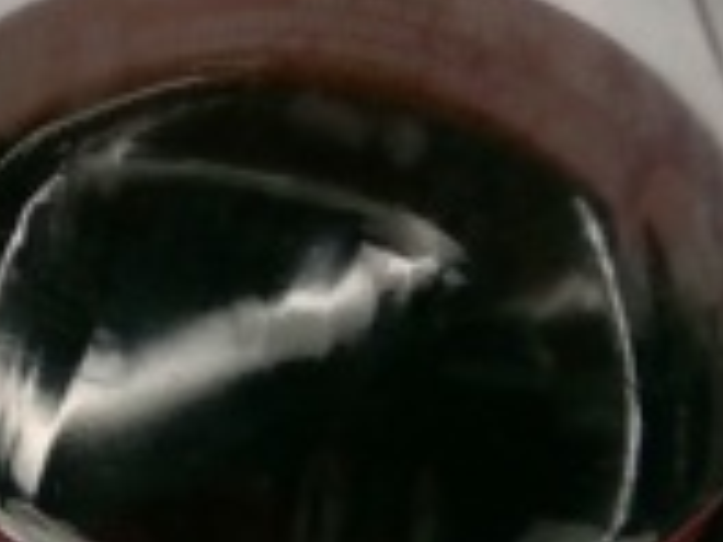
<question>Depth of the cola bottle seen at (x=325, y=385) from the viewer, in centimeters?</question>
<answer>Its depth is about 7.0 centimeters.</answer>
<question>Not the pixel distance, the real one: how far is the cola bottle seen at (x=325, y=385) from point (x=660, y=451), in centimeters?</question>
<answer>Somewhere around 2.2 centimeters.</answer>
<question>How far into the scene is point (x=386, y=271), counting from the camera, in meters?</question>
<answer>Close to 0.072 meters.</answer>
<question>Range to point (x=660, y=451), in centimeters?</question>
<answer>Depth: 7.8 centimeters.</answer>
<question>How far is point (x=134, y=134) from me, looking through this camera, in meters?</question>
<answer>Somewhere near 0.074 meters.</answer>
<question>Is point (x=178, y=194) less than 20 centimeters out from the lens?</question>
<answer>Yes.</answer>
